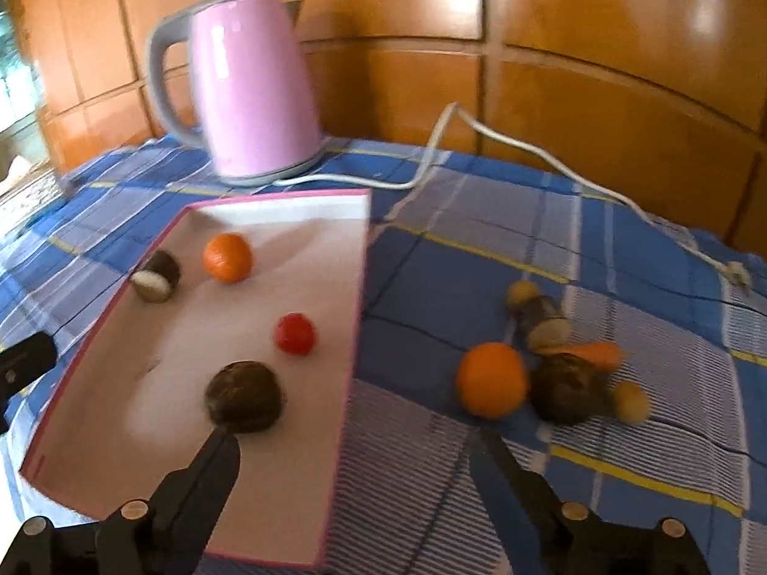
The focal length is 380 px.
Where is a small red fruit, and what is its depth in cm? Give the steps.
Location: (296, 333)
Endpoints: (274, 334), (317, 334)
Size in pixels = 317 - 274 = 43 px
Actual size ≈ 2.5 cm
Distance = focal length · actual size / size in pixels = 380 · 2.5 / 43 = 22.1 cm
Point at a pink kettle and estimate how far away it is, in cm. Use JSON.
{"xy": [254, 91], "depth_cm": 34.0}
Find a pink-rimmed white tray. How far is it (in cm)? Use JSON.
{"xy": [301, 516], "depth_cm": 15.9}
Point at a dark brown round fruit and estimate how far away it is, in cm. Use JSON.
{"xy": [245, 396], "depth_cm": 18.0}
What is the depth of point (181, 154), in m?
0.577
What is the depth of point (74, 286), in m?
0.321
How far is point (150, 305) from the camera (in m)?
0.275
